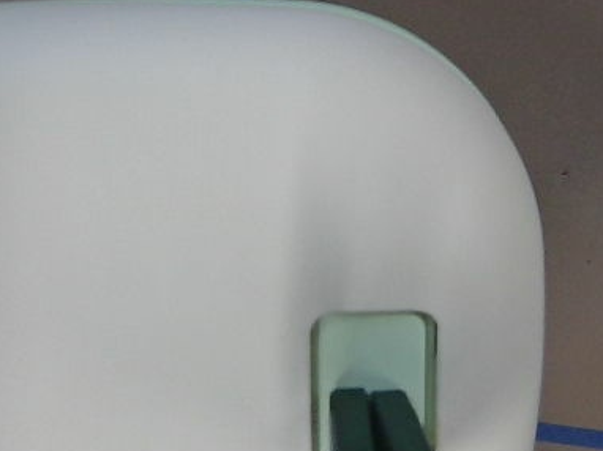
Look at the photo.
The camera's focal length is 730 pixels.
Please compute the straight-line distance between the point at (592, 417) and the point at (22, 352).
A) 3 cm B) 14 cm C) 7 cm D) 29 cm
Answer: D
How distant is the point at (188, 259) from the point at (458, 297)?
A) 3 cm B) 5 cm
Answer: B
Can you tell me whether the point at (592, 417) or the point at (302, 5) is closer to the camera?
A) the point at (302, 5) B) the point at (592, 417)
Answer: A
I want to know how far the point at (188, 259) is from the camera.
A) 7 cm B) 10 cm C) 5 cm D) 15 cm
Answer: D
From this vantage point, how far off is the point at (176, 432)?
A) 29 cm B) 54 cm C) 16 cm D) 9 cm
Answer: C
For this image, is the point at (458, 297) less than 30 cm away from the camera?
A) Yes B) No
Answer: A
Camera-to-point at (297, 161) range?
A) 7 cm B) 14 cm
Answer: B
